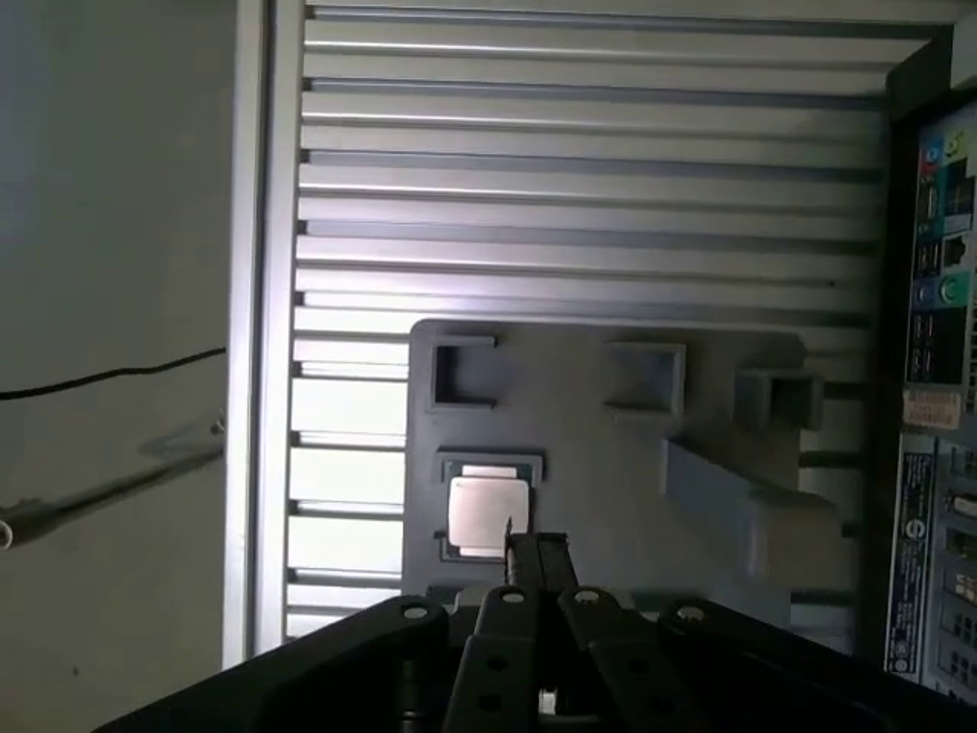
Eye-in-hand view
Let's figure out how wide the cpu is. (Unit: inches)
Around 1.7 inches, I'd say.

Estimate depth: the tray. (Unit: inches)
Maybe 13.1 inches.

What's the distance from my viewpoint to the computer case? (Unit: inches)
Roughly 11.7 inches from the viewpoint.

